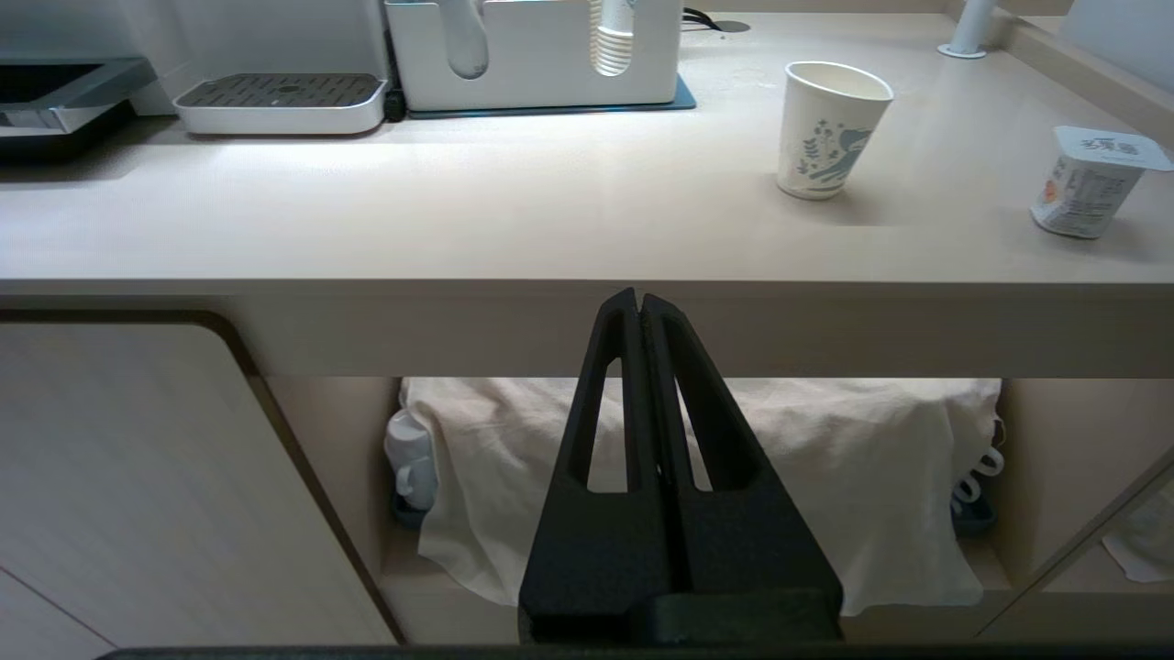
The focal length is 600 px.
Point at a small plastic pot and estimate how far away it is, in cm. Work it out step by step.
Position in the image: (1087, 179)
Edge pixels: (1087, 238), (1119, 132)
Apparent span = sqrt((1119 - 1087)^2 + (238 - 132)^2) = 111 px
Real span ≈ 7.7 cm
Depth = focal length * real span / apparent span = 600 * 7.7 / 111 = 41.6 cm
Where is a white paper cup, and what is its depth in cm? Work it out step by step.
Position in the image: (830, 129)
Edge pixels: (830, 197), (840, 64)
Apparent span = sqrt((840 - 830)^2 + (197 - 64)^2) = 133 px
Real span ≈ 10.1 cm
Depth = focal length * real span / apparent span = 600 * 10.1 / 133 = 45.6 cm
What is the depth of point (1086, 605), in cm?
77.1
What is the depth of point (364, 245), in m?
0.433
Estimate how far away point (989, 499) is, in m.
0.773
